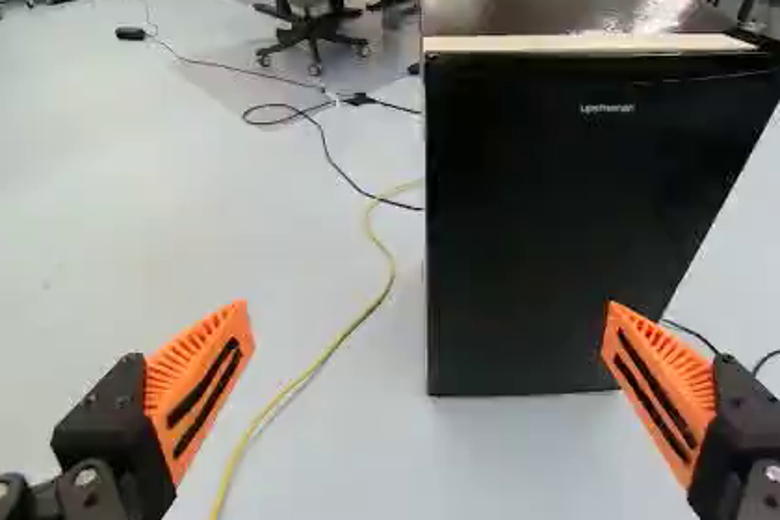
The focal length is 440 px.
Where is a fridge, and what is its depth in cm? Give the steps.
Position in the image: (587, 203)
Edges: (426, 187), (736, 181)
Size in pixels = √((736 − 426)² + (187 − 181)²) = 310 px
Actual size ≈ 45.4 cm
Depth = focal length × actual size / size in pixels = 440 × 45.4 / 310 = 64.4 cm
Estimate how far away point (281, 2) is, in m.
3.145
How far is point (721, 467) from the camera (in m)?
0.112
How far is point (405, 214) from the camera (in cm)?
152.2
